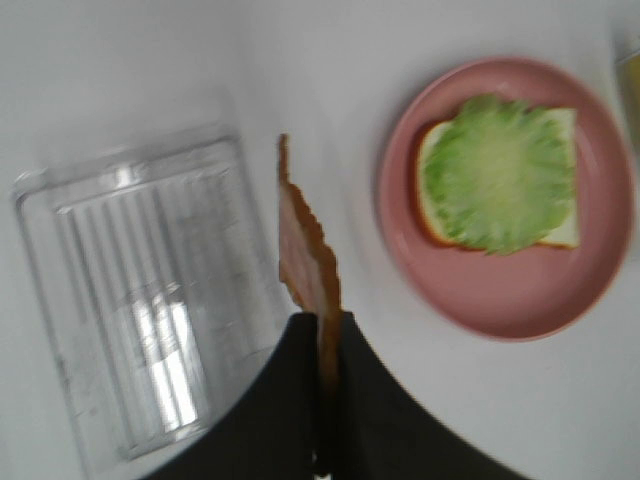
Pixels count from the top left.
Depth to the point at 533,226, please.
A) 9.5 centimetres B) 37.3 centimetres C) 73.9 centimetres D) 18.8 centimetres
B

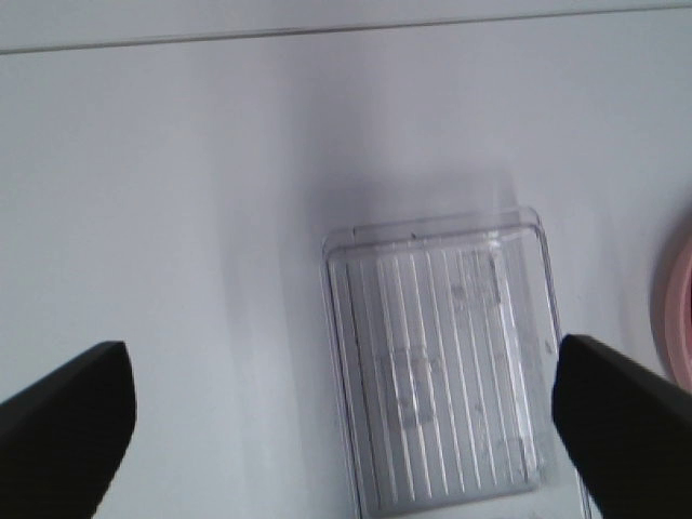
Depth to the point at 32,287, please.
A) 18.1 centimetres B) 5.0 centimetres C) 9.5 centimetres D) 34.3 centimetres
D

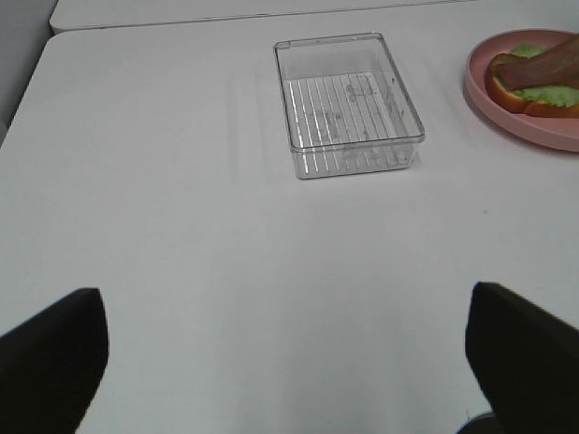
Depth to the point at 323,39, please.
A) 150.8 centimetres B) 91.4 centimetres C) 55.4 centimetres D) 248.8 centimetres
C

